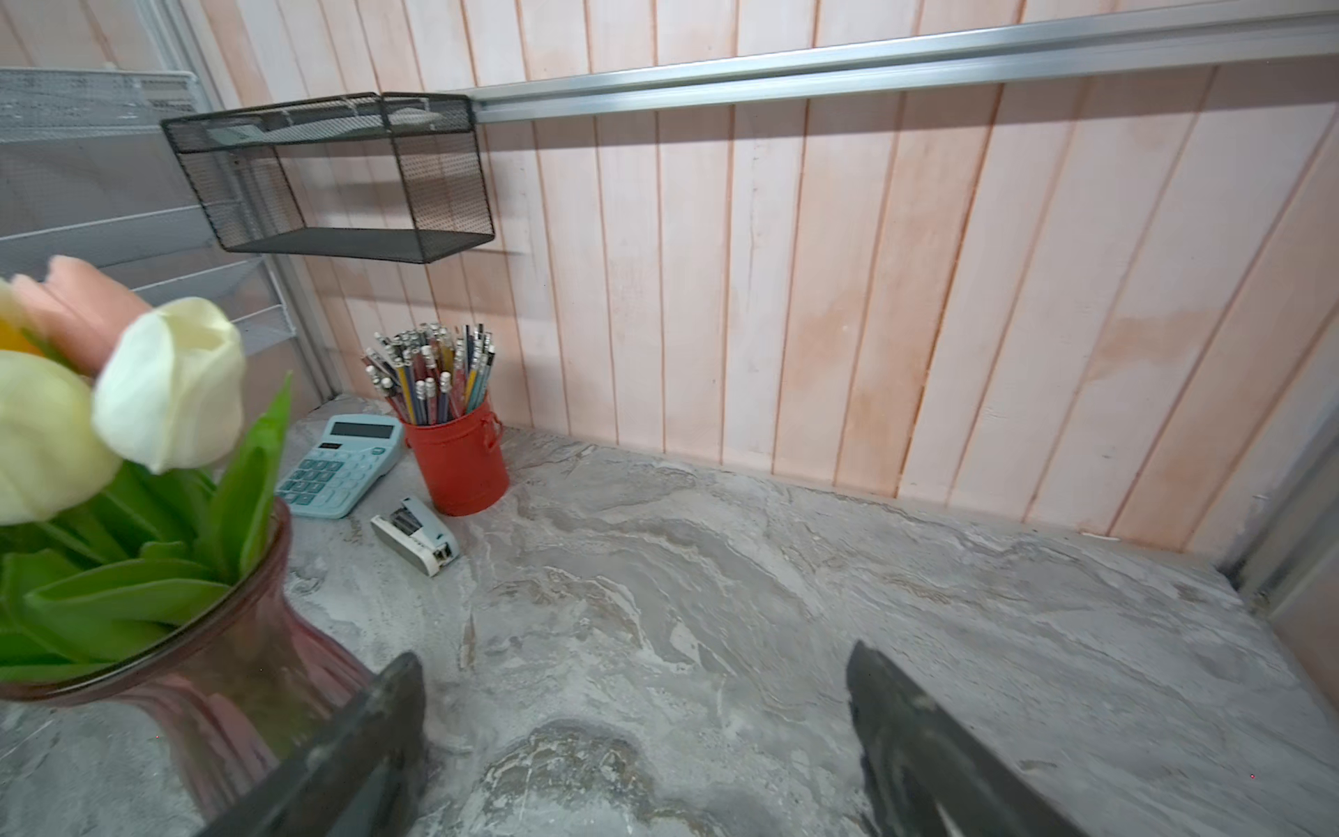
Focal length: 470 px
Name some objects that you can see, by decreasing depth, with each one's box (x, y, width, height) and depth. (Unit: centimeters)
1. light blue calculator: [276, 414, 128, 105], 62.6 cm
2. white wire shelf: [0, 205, 214, 71], 54.5 cm
3. white stapler: [370, 497, 90, 80], 49.3 cm
4. pink glass vase: [0, 499, 372, 322], 20.5 cm
5. white tulip: [93, 298, 152, 176], 12.8 cm

